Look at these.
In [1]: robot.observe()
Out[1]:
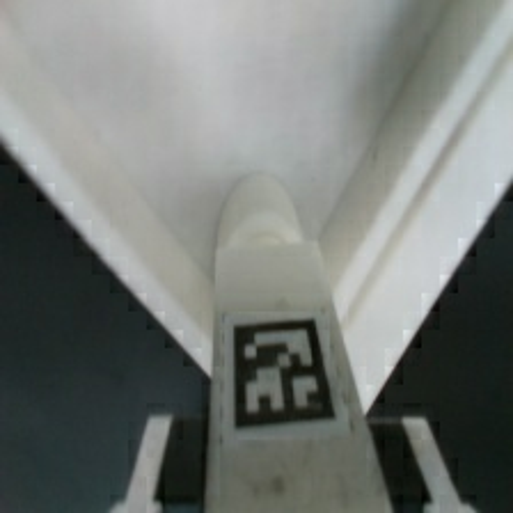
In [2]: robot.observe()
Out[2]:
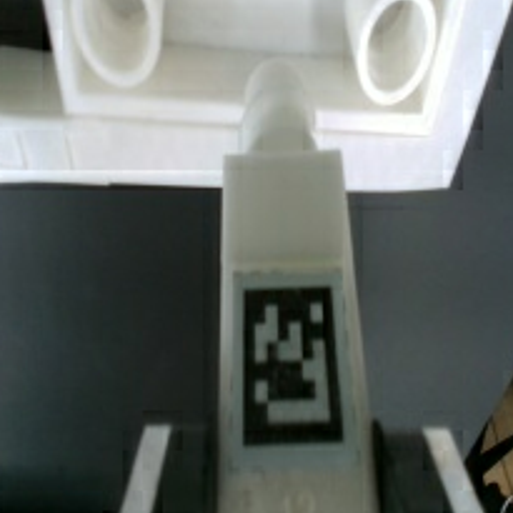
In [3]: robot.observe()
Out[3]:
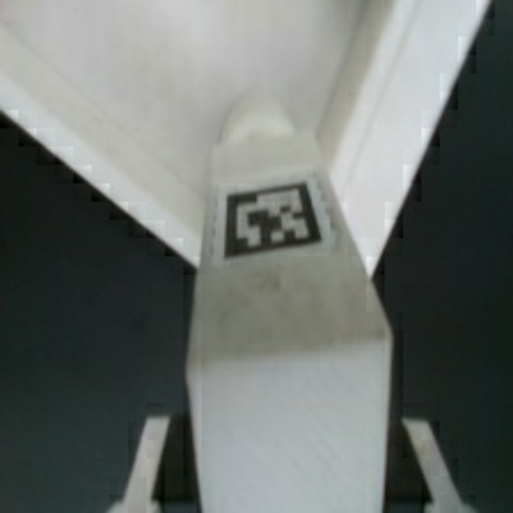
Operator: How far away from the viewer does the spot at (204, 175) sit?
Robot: 15.1 cm.
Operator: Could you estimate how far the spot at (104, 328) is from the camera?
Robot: 16.6 cm.
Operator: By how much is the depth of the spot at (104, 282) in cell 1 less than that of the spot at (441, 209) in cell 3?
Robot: 2.2 cm.
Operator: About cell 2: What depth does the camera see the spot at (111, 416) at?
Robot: 33.1 cm.
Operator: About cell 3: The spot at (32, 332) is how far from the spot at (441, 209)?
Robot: 18.7 cm.
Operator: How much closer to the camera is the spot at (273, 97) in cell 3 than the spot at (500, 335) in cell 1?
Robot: 2.5 cm.
